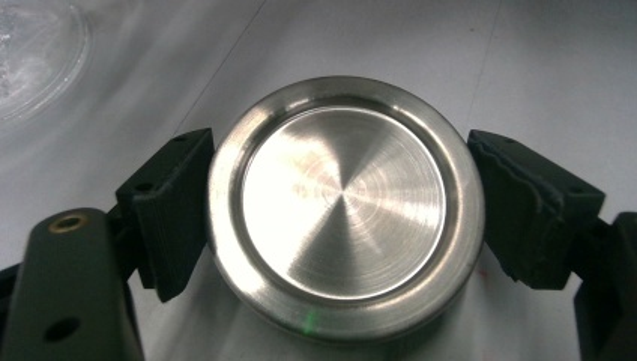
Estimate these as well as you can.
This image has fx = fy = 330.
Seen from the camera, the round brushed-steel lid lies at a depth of 8 centimetres.
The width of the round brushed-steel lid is 6 centimetres.
